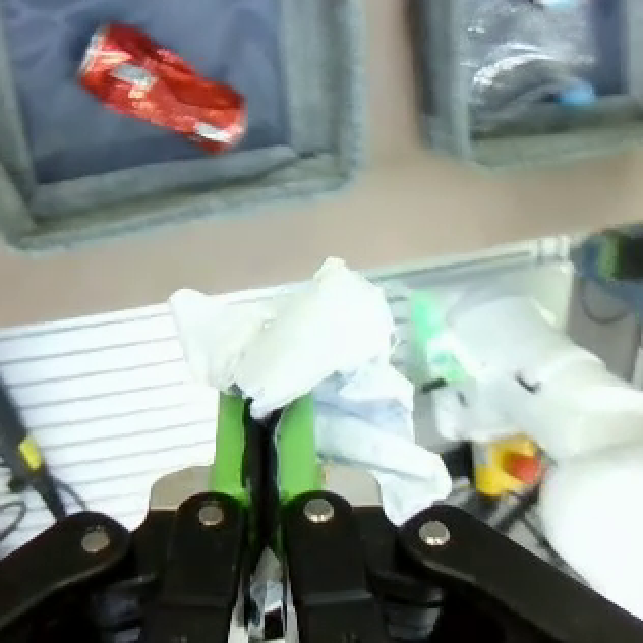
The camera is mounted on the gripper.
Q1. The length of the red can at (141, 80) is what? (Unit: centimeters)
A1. close to 12.9 cm

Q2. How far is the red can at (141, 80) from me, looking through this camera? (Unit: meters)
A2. I'd estimate 0.519 m.

